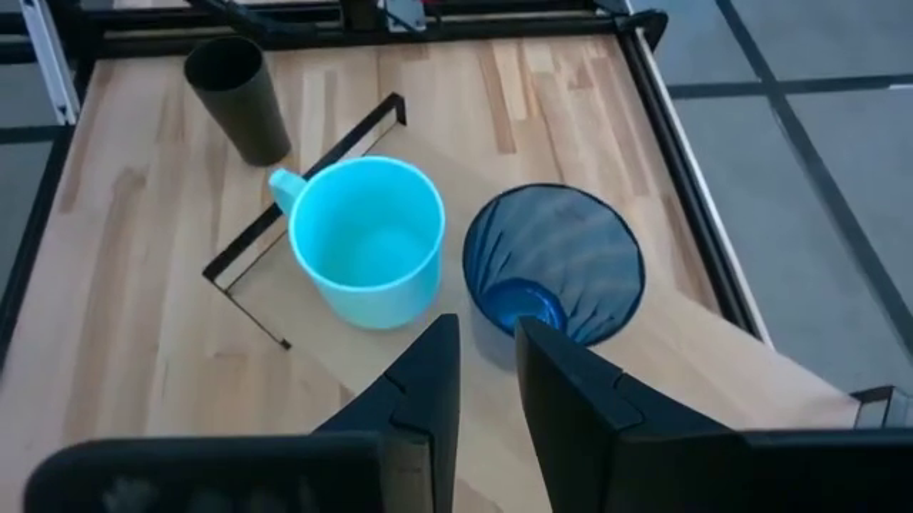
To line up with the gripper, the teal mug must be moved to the right in this image.
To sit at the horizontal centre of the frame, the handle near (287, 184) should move right.
